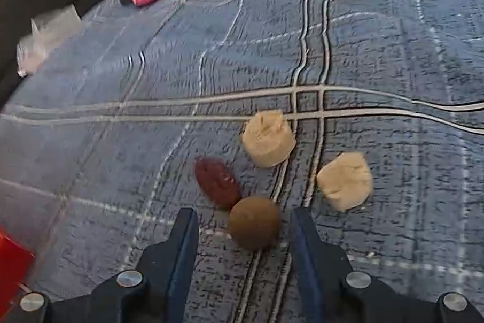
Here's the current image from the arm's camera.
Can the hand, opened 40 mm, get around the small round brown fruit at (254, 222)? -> yes
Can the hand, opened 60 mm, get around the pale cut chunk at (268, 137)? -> yes
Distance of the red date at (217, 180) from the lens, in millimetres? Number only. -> 151
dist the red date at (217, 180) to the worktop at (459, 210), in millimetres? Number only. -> 109
